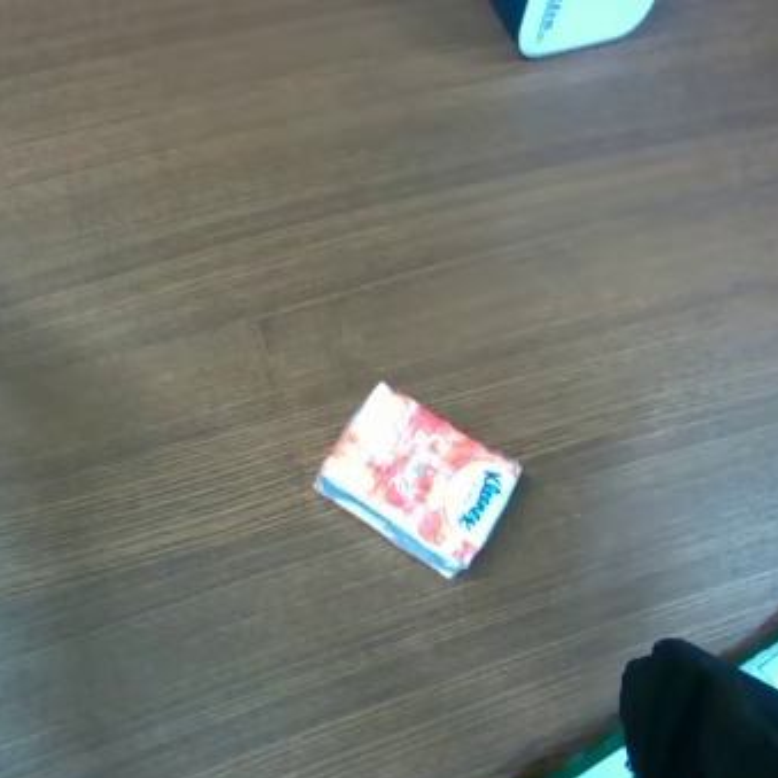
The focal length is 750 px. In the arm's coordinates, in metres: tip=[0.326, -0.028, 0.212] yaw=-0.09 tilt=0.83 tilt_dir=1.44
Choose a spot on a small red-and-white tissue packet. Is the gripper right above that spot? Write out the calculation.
Small red-and-white tissue packet: pixel (411, 473)
Where the gripper would land: (259, 696)
Offset right in the image ~ 0.062 m
Offset up in the image ~ 0.089 m
Image right, in the arm's axes = (cos(yaw), sin(yaw)) = (cos(-0.09), sin(-0.09)) = (0.996, -0.090)
Image up, in the arm's axes = (-sin(yaw), cos(yaw)) = (0.090, 0.996)
Move = offset right * image right + offset up * image up = 0.062 * (0.996, -0.090) + 0.089 * (0.090, 0.996) = (0.070, 0.083) m
Goal = tip + move = (0.326, -0.028) + (0.070, 0.083) = (0.396, 0.055) m
Length of the move = sqrt(0.070**2 + 0.083**2) = 0.109 m
Lined up (within 0.02 m)? 0.109 >= 0.02, so no
